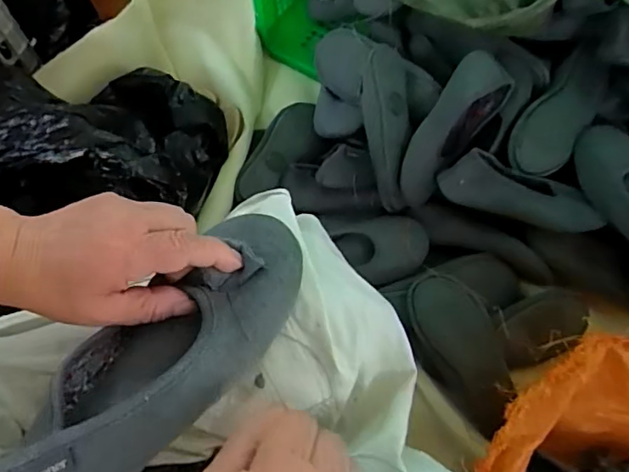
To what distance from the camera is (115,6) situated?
79.3 cm

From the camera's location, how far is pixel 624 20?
2.452 feet

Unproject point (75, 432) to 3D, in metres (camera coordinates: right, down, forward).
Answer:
(-0.127, 0.105, 0.285)

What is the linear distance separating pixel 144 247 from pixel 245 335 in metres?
0.08

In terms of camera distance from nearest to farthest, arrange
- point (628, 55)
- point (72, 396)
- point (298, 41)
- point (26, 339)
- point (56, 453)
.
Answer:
1. point (56, 453)
2. point (72, 396)
3. point (26, 339)
4. point (628, 55)
5. point (298, 41)

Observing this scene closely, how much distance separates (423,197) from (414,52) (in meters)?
0.29

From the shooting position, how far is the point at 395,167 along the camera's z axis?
2.677 ft

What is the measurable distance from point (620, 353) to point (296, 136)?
0.56 metres

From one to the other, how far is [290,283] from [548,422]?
356 millimetres

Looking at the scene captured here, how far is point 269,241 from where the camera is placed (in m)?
0.37

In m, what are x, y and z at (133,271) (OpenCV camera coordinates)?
(-0.105, 0.021, 0.313)

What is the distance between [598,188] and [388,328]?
51.3 cm

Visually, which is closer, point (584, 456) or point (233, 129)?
point (584, 456)

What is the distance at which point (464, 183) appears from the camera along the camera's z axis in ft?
2.52

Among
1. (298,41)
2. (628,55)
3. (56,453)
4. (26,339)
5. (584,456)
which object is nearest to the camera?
(56,453)

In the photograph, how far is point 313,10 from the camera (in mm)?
1030

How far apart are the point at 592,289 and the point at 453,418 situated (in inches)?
11.13

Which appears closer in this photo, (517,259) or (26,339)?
(26,339)

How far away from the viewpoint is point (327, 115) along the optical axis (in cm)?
89.3

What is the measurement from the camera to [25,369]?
371 millimetres

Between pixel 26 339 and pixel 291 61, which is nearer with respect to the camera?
pixel 26 339

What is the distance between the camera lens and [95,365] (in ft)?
1.17

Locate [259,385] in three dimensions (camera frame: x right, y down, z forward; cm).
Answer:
(-3.7, 10.0, 36.2)
